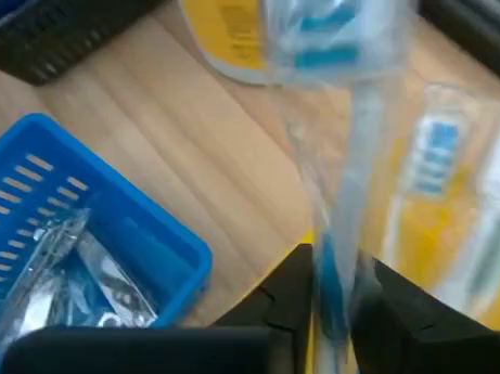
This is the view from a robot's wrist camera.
> How far left or right, up or down, and forward or back must the fingertips move to reach the blue tray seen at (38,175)? Answer in centimetres.
13.9 left, 0.6 up, 6.8 forward
